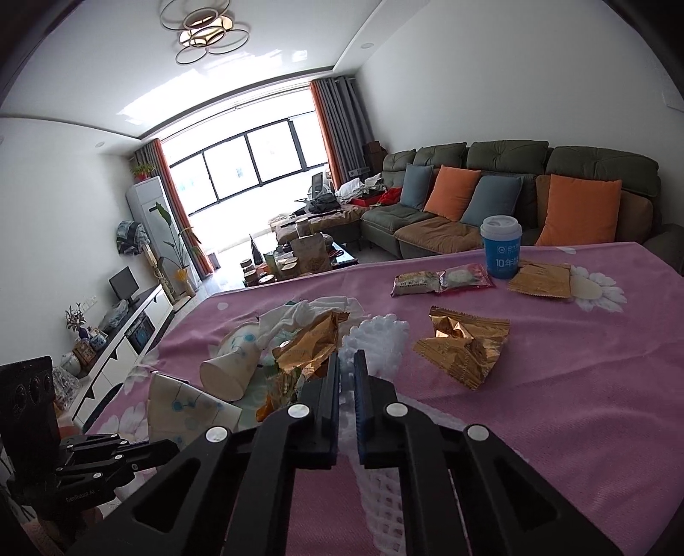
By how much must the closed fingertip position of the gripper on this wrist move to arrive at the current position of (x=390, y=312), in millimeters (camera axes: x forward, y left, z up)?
(175, -52, 18)

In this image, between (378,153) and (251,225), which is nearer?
(378,153)

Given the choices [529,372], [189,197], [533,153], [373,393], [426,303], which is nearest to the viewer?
[373,393]

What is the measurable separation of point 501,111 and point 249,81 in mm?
2755

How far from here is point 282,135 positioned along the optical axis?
13.025 ft

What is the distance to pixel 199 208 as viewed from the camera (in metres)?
4.027

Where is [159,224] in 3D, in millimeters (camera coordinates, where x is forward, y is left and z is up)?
(2611, 2322, 908)

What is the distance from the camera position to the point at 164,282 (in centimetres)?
264.3

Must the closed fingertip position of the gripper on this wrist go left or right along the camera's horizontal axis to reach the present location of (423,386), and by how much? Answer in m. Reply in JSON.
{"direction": "right", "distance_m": 0.064}

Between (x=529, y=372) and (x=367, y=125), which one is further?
(x=367, y=125)

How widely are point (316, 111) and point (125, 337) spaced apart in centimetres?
347.5

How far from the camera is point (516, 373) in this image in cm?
17.6

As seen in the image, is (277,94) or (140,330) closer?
(140,330)

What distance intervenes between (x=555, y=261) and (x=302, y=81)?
3.813 meters

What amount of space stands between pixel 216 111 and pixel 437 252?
3488 millimetres

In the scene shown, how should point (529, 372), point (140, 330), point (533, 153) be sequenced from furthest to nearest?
1. point (140, 330)
2. point (533, 153)
3. point (529, 372)

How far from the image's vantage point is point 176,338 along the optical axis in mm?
380

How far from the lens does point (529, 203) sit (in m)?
1.065

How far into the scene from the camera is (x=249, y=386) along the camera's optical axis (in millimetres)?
252

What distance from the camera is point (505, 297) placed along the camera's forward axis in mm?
265

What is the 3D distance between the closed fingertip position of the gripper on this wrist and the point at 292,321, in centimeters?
12.9

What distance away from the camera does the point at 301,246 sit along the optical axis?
1176mm

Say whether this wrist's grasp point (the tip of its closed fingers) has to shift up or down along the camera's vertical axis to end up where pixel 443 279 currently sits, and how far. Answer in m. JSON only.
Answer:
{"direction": "up", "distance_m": 0.058}

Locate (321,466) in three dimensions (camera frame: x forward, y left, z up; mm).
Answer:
(65, 7, -50)

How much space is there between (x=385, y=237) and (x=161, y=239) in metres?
2.711

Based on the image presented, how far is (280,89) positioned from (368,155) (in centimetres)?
160.0

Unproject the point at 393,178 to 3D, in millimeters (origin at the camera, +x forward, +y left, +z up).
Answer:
(2539, -508, 1241)
